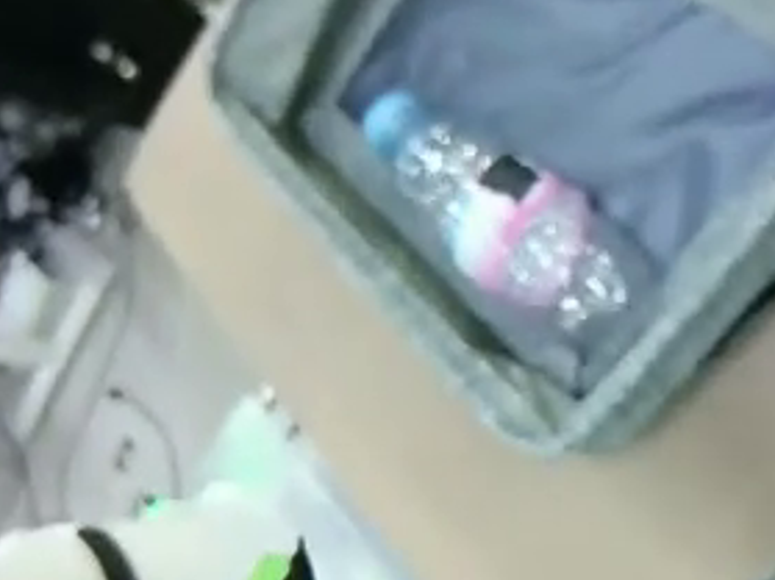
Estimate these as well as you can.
To fit around the bottle at (515, 223), the fingers should spread 5.3 centimetres.
